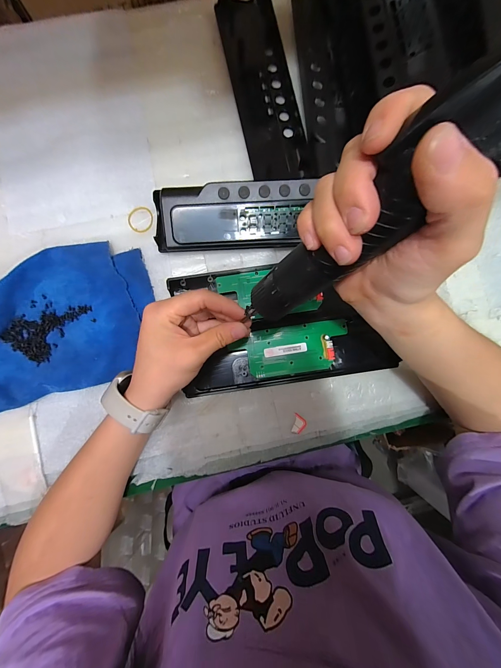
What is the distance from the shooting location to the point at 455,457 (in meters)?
0.260

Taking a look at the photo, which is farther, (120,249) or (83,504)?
(120,249)

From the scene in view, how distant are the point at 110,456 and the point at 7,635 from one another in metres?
0.153

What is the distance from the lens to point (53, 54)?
338mm

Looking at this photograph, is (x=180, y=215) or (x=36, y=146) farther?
(x=36, y=146)

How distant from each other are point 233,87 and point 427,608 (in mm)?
520

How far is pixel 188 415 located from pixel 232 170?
0.297 meters

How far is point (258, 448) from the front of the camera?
31.5 cm

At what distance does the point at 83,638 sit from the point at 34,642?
3.6cm

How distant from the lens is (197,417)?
1.021 feet

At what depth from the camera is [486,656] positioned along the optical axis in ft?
0.489

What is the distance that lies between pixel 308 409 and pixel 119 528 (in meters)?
0.734

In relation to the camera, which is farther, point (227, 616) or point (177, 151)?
point (177, 151)

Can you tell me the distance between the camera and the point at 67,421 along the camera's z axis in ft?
1.014

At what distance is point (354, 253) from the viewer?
0.460ft

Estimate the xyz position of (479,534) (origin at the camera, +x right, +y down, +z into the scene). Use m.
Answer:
(0.176, 0.154, 0.208)

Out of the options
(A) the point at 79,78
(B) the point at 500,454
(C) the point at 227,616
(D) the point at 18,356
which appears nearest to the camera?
(C) the point at 227,616

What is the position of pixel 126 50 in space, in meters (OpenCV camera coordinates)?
(-0.156, -0.355, 0.340)

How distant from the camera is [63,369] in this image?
30.7 centimetres

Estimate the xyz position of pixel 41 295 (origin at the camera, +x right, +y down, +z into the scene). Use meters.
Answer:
(-0.241, -0.045, 0.313)

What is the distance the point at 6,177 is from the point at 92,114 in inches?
5.01

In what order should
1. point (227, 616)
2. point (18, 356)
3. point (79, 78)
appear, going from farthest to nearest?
point (79, 78)
point (18, 356)
point (227, 616)

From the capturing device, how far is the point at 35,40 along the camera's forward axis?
0.339 meters
